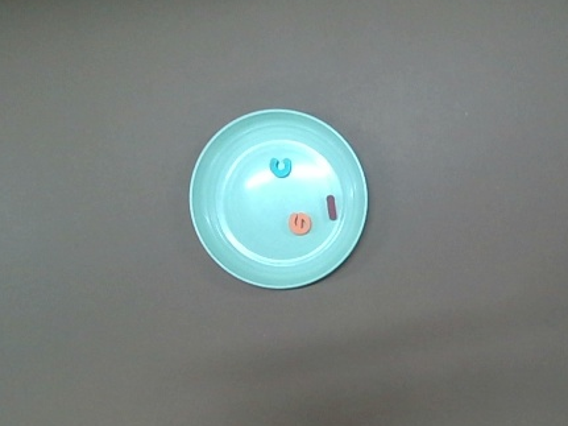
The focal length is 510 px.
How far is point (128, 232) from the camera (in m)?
0.592
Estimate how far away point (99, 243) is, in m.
0.593
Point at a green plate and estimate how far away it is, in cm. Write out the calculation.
Position in the image: (223, 230)
Opposite edges: (190, 199), (368, 199)
Size in the image = 368 - 190 = 178 px
True size ~ 19.9 cm
Depth = focal length * true size / size in the image = 510 * 19.9 / 178 = 57.0 cm
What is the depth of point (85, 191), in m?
0.587
